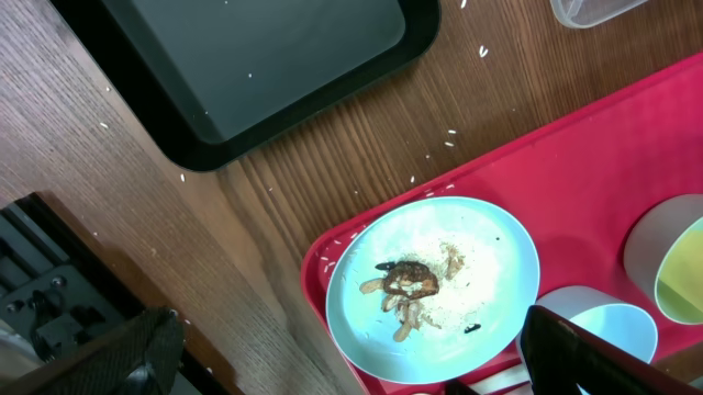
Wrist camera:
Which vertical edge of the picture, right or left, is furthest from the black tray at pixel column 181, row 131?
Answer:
Right.
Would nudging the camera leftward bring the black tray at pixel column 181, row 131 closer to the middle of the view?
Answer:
Yes.
